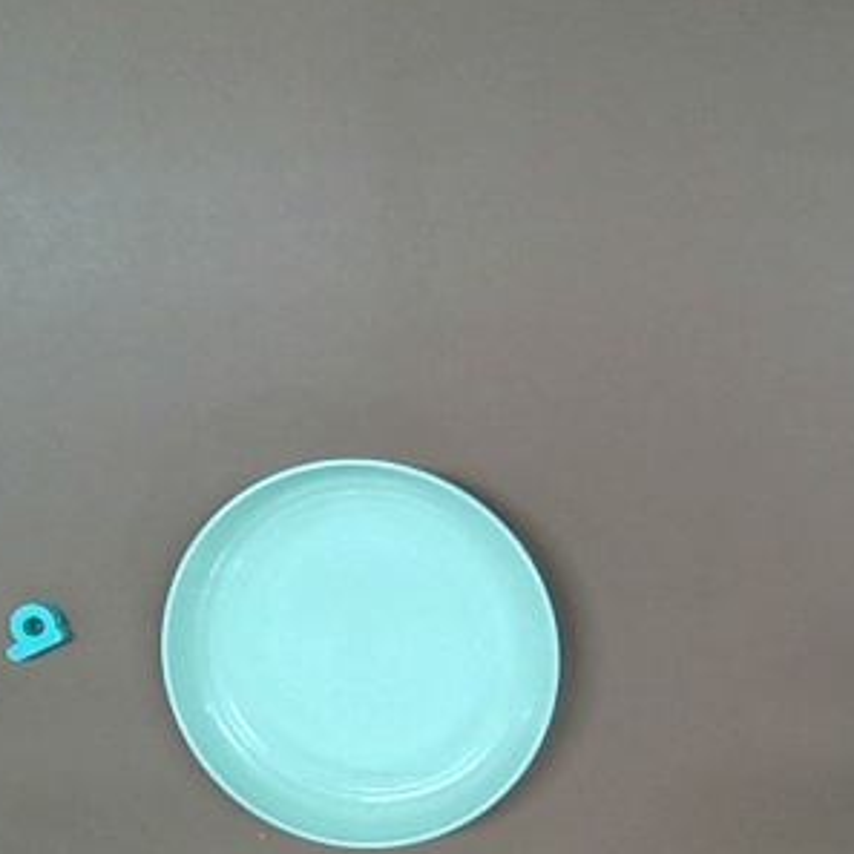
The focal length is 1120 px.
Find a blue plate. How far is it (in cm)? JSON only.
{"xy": [360, 651], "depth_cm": 57.4}
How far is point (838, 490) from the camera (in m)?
0.557
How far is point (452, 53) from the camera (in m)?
0.522
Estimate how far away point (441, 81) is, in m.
0.524
